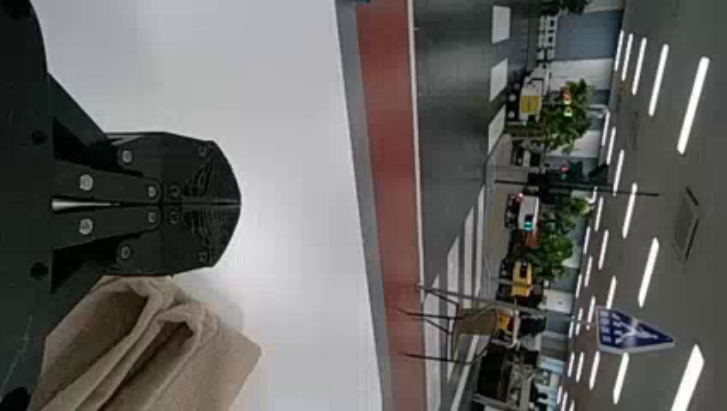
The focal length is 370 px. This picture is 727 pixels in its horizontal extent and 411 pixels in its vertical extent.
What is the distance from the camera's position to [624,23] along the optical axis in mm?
9002

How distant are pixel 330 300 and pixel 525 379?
963.6 centimetres

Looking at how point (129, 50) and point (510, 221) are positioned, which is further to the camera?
point (510, 221)

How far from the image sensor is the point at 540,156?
28.077 ft

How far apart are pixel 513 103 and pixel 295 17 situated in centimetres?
892.4

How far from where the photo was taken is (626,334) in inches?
111.49

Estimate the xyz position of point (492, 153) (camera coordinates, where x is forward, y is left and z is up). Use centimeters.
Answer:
(692.7, -241.4, 94.8)

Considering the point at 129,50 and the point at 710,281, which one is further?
the point at 710,281

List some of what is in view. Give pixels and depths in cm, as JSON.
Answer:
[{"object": "dim grey ceiling", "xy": [669, 163], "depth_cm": 557.0}]

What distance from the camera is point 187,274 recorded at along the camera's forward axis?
33.0 centimetres

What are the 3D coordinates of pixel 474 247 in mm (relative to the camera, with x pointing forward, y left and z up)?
(6175, -1836, -726)

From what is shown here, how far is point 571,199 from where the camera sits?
9483mm

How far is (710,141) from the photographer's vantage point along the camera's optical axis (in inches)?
173.83

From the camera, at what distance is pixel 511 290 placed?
9211 mm

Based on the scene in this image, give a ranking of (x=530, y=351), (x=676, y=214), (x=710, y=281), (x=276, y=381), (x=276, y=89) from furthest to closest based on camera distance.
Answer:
(x=530, y=351) → (x=676, y=214) → (x=710, y=281) → (x=276, y=381) → (x=276, y=89)

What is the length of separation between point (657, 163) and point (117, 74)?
7.653 meters

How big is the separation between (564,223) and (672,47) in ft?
15.366

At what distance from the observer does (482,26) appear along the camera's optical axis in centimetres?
528.0
